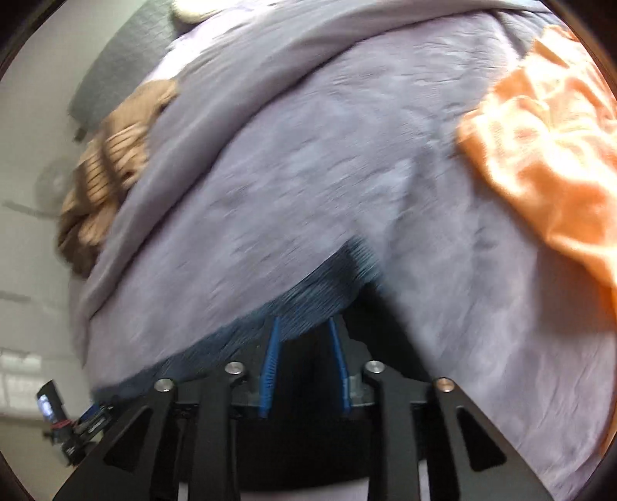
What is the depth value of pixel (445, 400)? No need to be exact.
2 inches

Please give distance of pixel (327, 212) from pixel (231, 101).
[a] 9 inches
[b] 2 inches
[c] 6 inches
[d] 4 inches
[c]

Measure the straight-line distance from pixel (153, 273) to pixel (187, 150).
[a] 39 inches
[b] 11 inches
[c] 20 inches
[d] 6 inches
[d]

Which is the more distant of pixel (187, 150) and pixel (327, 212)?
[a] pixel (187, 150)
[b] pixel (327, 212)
[a]

